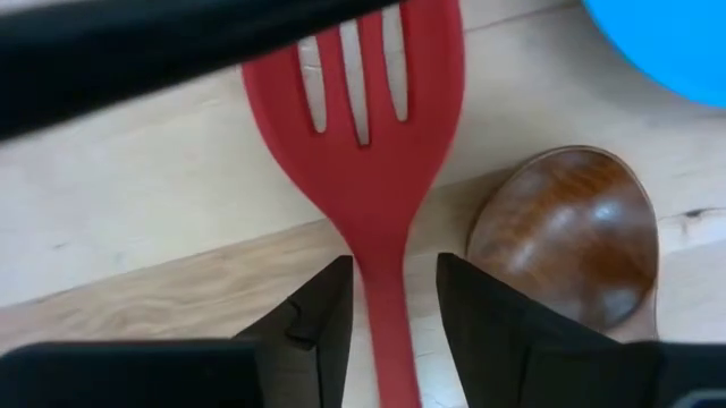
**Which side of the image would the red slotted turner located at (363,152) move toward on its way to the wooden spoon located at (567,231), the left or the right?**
Right.

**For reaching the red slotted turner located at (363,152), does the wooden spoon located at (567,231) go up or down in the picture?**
Up.

